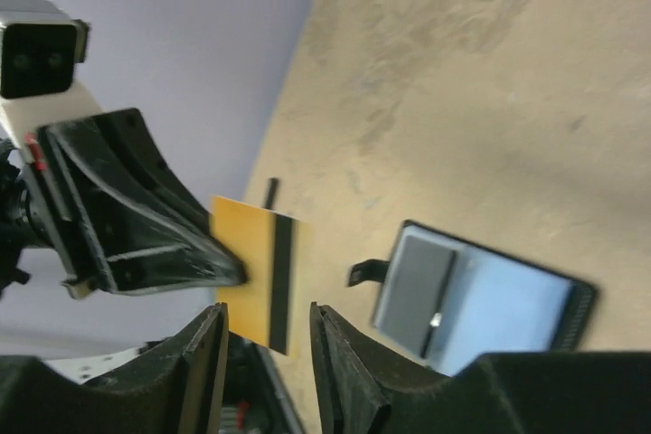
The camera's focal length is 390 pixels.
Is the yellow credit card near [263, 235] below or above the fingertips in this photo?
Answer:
above
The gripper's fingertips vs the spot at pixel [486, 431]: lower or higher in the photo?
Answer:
higher
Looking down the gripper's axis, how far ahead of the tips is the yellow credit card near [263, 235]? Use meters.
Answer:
0.050 meters
